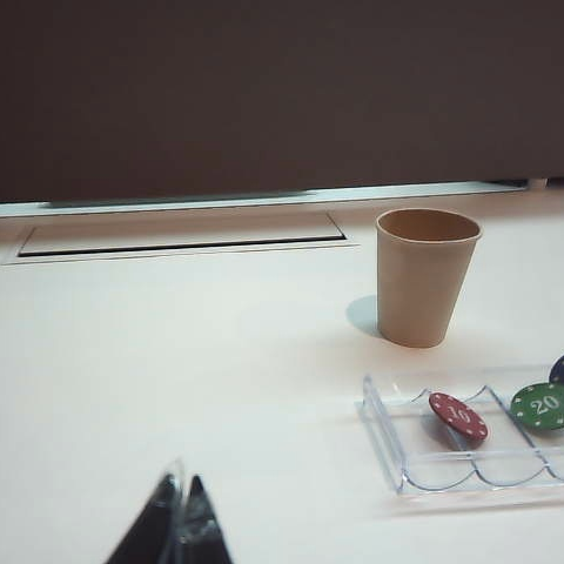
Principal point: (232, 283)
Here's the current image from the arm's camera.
> Please provide the camera-relative position of the chip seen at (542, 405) as an (x, y, z) triple in cm, using the convention x right, y down, z forward.
(19.3, 7.6, 33.4)
> Suppose the camera sits at the origin with axes x right, y down, z forward. Where, in cm, is the cup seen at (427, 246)?
(13.5, -2.6, 36.9)
